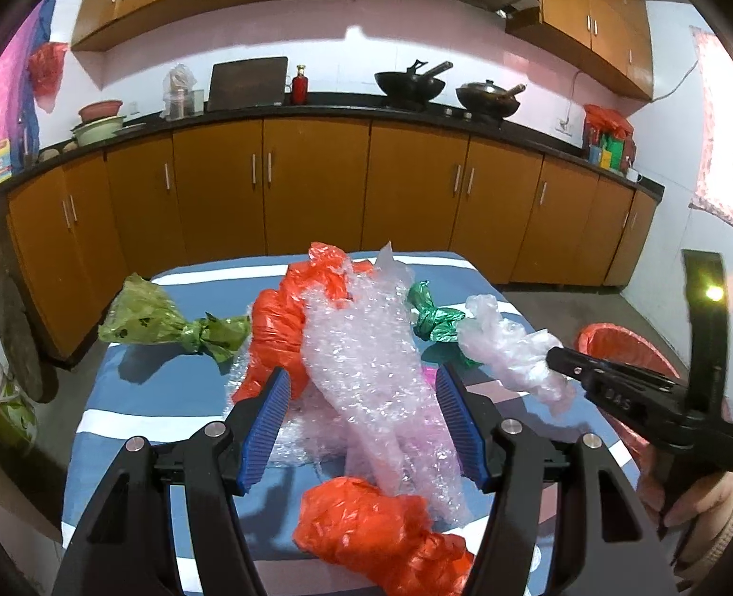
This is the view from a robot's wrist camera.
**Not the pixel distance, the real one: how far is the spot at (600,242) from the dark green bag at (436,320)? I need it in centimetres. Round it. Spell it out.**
one hundred fifty-nine centimetres

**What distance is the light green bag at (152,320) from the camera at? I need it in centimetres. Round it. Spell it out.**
twenty-three centimetres

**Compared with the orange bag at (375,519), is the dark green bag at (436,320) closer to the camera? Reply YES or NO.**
NO

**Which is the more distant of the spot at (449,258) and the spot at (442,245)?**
the spot at (442,245)

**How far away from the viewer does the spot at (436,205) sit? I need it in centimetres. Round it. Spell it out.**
one hundred nine centimetres

